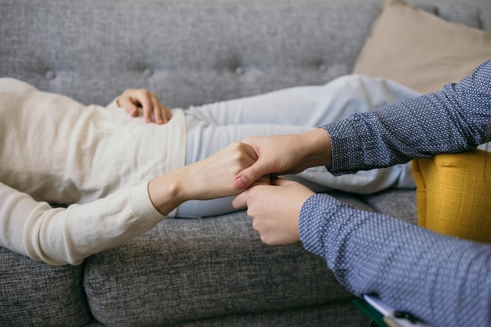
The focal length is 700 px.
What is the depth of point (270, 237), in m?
0.927
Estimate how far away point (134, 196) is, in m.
0.955
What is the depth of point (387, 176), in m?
1.212
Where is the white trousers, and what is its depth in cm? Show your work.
Position in the image: (294, 120)
Endpoints: (188, 143), (419, 94)
Size in pixels = sqrt((419 - 188)^2 + (143 - 94)^2) = 236 px
Physical size ≈ 42.0 cm
Distance = focal length * physical size / size in pixels = 700 * 42.0 / 236 = 124.6 cm
